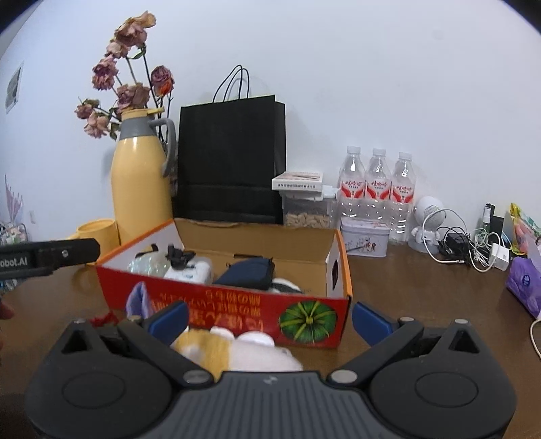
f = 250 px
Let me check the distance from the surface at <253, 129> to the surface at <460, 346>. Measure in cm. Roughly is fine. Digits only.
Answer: 52
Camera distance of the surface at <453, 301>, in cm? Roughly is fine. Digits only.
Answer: 33
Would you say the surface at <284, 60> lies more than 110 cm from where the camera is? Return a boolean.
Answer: false
